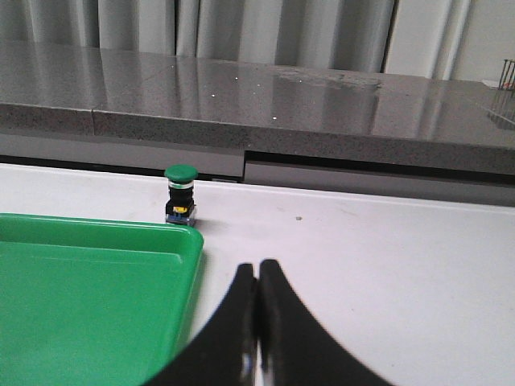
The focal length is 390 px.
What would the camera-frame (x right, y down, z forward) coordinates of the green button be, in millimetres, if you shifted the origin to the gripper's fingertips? [-98, -45, 348]
